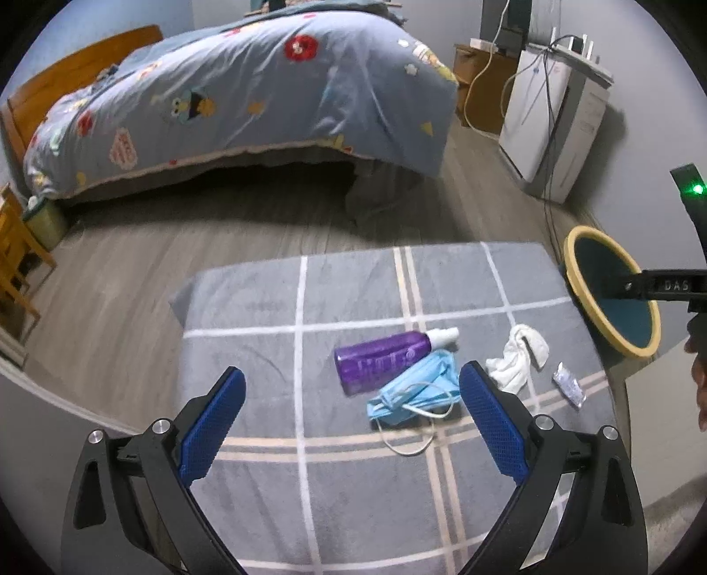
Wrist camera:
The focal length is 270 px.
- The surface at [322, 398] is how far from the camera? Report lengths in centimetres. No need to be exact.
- roughly 24 cm
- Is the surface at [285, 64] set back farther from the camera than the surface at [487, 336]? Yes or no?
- yes
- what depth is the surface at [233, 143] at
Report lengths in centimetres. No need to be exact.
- roughly 57 cm
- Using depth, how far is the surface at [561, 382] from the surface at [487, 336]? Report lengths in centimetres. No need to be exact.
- roughly 11 cm
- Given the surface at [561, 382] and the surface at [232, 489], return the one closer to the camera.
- the surface at [232, 489]
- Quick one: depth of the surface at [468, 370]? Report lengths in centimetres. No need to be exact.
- roughly 10 cm
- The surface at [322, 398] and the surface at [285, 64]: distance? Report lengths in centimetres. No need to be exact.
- roughly 64 cm
